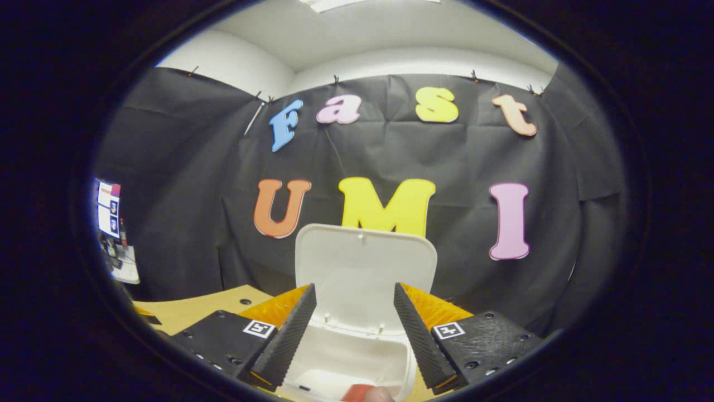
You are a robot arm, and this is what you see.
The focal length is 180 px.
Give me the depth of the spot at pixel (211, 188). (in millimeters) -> Roughly 738mm
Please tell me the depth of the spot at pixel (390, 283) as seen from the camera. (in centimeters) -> Roughly 20.9cm
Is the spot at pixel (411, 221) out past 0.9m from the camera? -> No
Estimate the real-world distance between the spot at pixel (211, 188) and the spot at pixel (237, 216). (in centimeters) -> Roughly 27.2cm
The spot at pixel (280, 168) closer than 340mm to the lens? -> No
